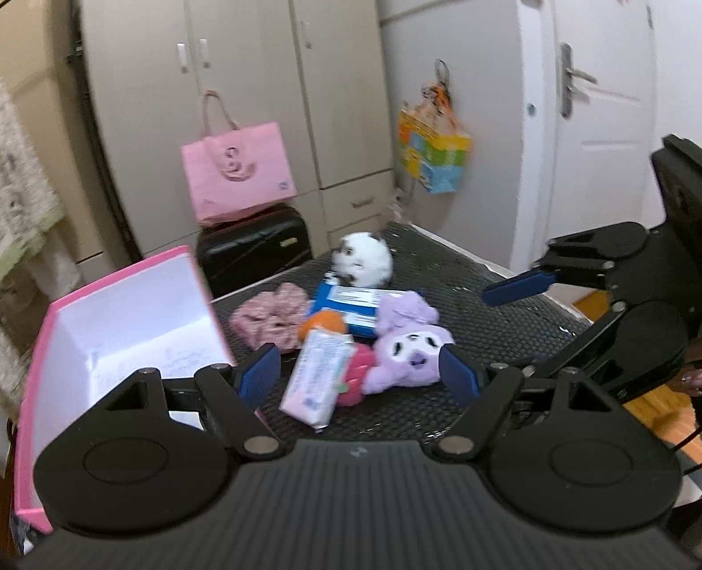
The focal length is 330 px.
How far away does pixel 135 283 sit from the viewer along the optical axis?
33.9 cm

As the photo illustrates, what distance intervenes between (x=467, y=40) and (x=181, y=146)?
0.924 m

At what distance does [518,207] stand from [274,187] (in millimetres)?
716

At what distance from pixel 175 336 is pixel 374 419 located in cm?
27.6

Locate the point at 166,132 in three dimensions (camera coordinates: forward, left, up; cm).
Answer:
(83.8, 57.7, 46.8)

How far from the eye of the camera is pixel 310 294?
44.1 cm

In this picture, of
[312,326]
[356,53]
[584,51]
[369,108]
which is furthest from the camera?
[369,108]

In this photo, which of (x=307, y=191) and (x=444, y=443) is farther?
(x=307, y=191)

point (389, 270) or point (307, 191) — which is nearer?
point (389, 270)

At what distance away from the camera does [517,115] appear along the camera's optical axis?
0.692m

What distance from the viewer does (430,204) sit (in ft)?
3.977

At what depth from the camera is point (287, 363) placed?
344 millimetres

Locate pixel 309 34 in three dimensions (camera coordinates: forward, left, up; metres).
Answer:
(0.894, 0.147, 0.856)

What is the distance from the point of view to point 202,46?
0.754m

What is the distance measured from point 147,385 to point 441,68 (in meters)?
1.109

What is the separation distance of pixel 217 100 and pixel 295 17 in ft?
1.305

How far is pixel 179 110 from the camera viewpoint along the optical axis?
0.825m

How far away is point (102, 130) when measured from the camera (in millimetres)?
718

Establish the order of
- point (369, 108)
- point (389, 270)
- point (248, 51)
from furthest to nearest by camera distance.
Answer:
point (369, 108), point (248, 51), point (389, 270)

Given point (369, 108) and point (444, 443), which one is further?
point (369, 108)

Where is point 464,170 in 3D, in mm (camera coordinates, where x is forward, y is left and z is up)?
(963, -358, 362)

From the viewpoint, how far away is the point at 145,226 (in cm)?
94.1

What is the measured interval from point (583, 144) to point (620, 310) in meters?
0.984
